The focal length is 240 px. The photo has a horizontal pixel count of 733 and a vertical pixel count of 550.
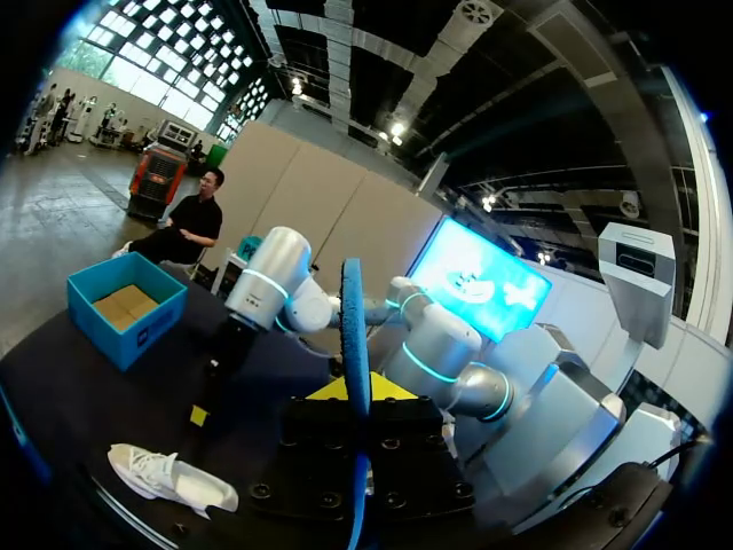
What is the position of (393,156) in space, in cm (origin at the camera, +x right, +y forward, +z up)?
(81.4, 620.1, 352.6)

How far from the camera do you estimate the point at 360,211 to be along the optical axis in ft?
7.040

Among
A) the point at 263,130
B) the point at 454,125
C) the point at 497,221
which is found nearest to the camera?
the point at 263,130

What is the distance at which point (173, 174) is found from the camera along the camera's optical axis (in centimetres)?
244.5

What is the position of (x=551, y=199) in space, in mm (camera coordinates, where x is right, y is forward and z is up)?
(4220, 4044, 1827)

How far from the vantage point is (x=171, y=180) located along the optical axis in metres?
2.468

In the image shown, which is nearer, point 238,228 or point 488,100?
point 238,228

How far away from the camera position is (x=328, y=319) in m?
0.429

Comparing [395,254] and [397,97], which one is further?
[397,97]

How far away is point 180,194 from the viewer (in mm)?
3338

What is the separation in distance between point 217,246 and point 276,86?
20.538ft

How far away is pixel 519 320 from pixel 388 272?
1.215 m

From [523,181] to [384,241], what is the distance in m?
4.539

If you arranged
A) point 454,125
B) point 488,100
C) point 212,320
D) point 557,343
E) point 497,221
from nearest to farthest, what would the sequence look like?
1. point 557,343
2. point 212,320
3. point 488,100
4. point 454,125
5. point 497,221

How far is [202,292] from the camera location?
37.19 inches

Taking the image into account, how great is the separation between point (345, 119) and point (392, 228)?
534.5cm

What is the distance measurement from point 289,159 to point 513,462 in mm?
2582

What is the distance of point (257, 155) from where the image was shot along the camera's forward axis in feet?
6.852

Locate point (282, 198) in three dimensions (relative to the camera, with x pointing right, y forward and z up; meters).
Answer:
(-0.800, 2.164, 0.796)

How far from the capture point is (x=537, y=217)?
5074 mm

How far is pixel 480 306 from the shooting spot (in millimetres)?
1731

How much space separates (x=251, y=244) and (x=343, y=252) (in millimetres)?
836
